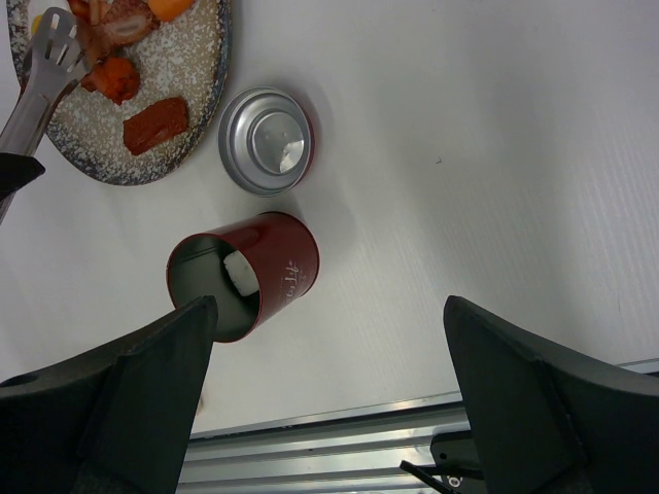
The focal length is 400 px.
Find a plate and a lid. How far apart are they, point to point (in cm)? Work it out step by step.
Plate: at (181, 59), depth ≈ 36.0 cm
Lid: at (266, 136), depth ≈ 35.5 cm
Offset in the image plane ≈ 10.5 cm
Depth offset = 36.0 - 35.5 = 0.5 cm
Distance = sqrt(offset in the image plane^2 + depth offset^2) = sqrt(10.5^2 + 0.5^2) = 10.5 cm
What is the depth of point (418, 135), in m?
0.31
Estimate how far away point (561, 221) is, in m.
0.28
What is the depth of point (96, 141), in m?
0.42
